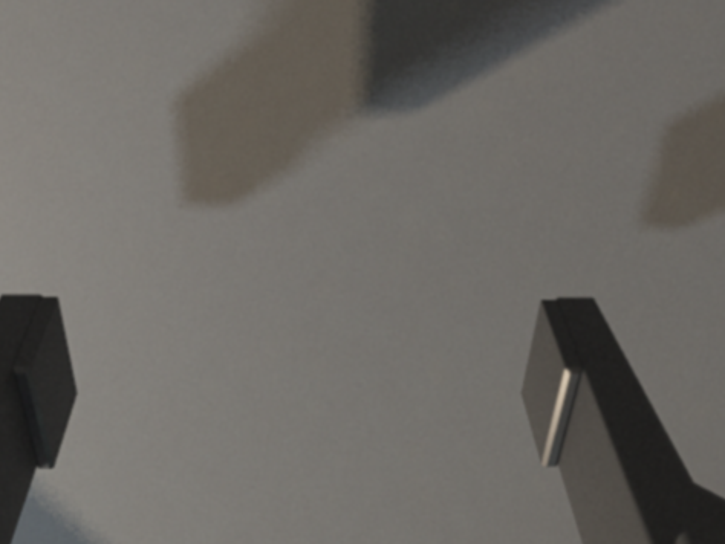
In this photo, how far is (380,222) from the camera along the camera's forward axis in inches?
5.23

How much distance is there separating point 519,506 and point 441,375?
4.1cm

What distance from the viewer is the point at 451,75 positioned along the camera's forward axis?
4.66 inches

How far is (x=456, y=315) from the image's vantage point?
0.144 meters

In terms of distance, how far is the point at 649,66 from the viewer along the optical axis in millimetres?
118

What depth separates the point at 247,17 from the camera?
0.113 metres

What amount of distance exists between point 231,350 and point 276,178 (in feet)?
0.118

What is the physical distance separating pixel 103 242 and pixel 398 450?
0.225 feet

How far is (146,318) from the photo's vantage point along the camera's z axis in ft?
0.471

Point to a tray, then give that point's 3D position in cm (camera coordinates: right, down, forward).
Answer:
(351,210), at (-0.2, -1.0, 13.1)

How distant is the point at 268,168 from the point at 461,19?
0.117 ft

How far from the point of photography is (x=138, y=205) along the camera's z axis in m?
0.130

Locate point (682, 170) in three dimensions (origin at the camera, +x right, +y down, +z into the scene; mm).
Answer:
(48, -15, 128)

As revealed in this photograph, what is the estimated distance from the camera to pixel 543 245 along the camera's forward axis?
0.136 metres

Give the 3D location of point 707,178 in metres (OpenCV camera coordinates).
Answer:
(0.052, -0.014, 0.129)
